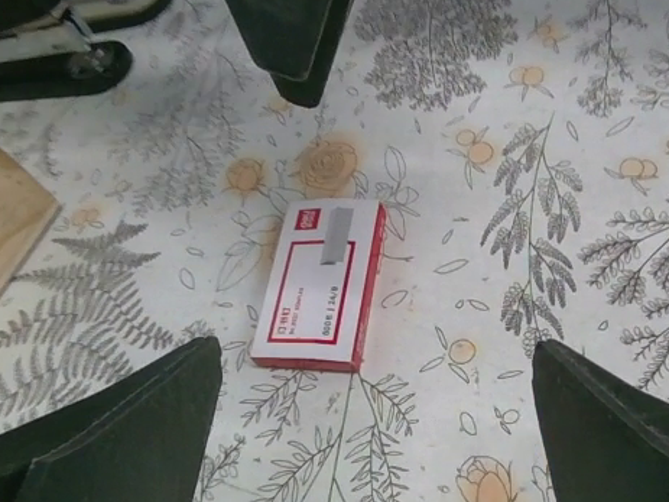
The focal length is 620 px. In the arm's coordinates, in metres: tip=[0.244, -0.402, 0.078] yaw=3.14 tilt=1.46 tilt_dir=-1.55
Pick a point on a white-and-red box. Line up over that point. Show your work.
White-and-red box: at (309, 337)
Spot straight below the gripper: (426, 440)
Offset right in the picture: about -0.038 m
Offset up in the picture: about 0.036 m
Picture right, in the arm's axes = (cos(yaw), sin(yaw)) = (cos(3.14), sin(3.14)) = (-1.000, 0.002)
Picture up, in the arm's axes = (-sin(yaw), cos(yaw)) = (-0.002, -1.000)
Move = offset right * picture right + offset up * picture up = -0.038 * (-1.000, 0.002) + 0.036 * (-0.002, -1.000) = (0.038, -0.036) m
Goal = tip + move = (0.244, -0.402) + (0.038, -0.036) = (0.282, -0.438) m
Length of the move = sqrt(0.038^2 + (-0.036)^2) = 0.052 m
Already lined up (within 0.02 m)? 0.052 >= 0.02, so no
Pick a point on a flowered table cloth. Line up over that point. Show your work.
Flowered table cloth: at (646, 113)
Spot straight below the gripper: (426, 440)
Offset right in the picture: about 0.096 m
Offset up in the picture: about 0.126 m
Picture right, in the arm's axes = (cos(yaw), sin(yaw)) = (cos(3.14), sin(3.14)) = (-1.000, 0.002)
Picture up, in the arm's axes = (-sin(yaw), cos(yaw)) = (-0.002, -1.000)
Move = offset right * picture right + offset up * picture up = 0.096 * (-1.000, 0.002) + 0.126 * (-0.002, -1.000) = (-0.096, -0.126) m
Goal = tip + move = (0.244, -0.402) + (-0.096, -0.126) = (0.148, -0.528) m
Length of the move = sqrt((-0.096)^2 + (-0.126)^2) = 0.158 m
Already lined up (within 0.02 m)? 0.158 >= 0.02, so no
